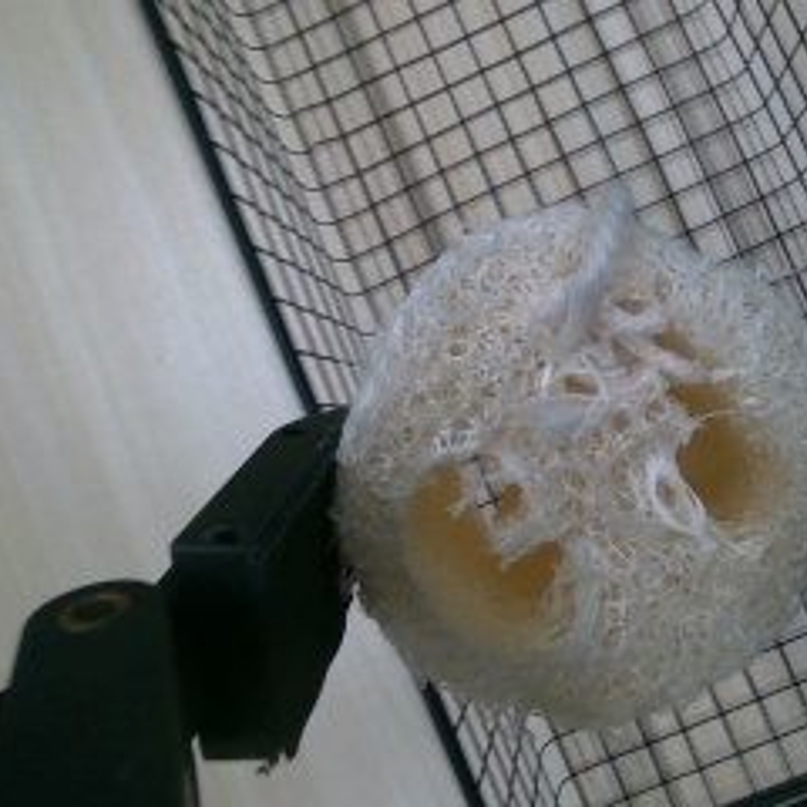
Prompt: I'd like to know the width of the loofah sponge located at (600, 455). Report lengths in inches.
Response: 1.9 inches

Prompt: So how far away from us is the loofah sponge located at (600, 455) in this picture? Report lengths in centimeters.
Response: 6.9 centimeters

